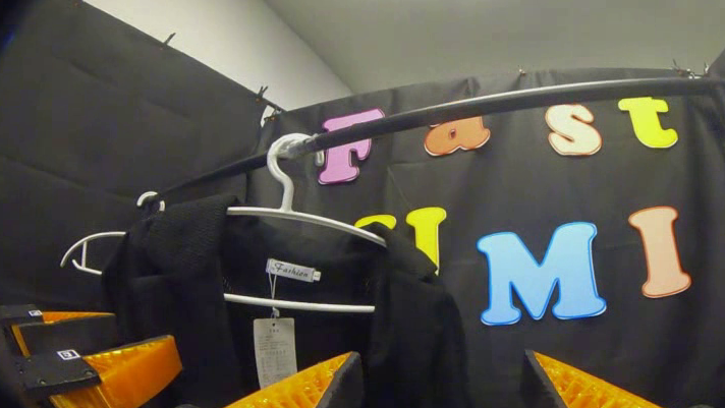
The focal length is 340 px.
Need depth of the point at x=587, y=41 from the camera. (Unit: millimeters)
~1824 millimeters
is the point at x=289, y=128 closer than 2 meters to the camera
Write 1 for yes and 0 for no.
1
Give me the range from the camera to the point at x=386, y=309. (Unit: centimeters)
~29.4 centimeters
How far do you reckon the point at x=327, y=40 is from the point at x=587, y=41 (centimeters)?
~213.6 centimeters
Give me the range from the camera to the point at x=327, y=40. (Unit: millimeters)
~2459 millimeters
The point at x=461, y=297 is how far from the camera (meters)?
~0.819 meters
